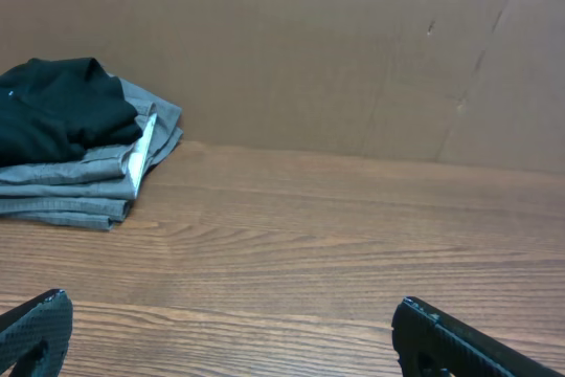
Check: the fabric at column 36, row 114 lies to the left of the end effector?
yep
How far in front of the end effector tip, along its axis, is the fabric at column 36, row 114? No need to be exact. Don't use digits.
thirteen inches
